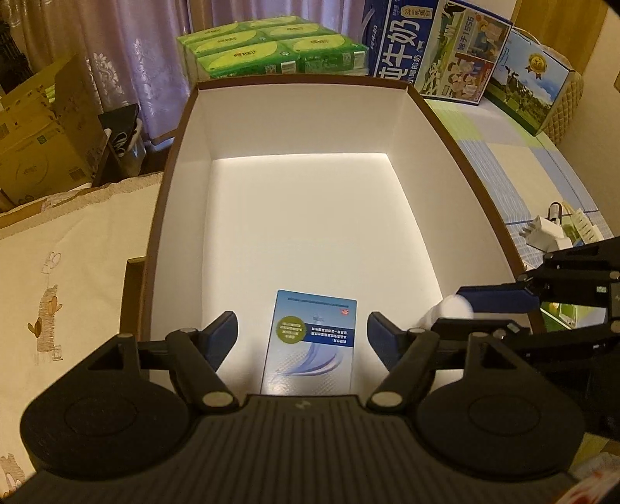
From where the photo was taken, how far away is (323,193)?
0.333 m

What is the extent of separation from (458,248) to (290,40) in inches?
15.53

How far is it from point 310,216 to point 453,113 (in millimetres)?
397

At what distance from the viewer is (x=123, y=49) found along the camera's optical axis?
94.3 centimetres

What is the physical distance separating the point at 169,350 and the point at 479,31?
2.024 feet

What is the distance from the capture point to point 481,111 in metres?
0.494

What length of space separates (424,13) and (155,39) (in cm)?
125.7

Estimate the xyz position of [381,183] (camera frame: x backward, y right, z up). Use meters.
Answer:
(-0.347, 0.098, 0.077)

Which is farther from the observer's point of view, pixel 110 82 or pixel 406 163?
pixel 110 82

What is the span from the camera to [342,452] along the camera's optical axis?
0.141ft

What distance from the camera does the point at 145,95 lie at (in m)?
1.191

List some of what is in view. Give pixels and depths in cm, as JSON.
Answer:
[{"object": "white-lined box", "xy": [185, 194], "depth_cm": 23.0}, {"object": "blue carton", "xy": [311, 345], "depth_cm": 20.2}, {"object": "white bottle", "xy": [457, 308], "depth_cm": 15.6}]

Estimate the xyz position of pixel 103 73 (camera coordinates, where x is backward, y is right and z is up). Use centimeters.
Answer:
(-99.4, -100.7, 86.2)

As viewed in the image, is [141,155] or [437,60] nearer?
[437,60]

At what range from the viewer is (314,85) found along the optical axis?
281mm

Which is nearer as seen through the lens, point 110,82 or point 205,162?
point 205,162

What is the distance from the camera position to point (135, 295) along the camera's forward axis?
41.5cm

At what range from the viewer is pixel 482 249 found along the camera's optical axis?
0.665ft
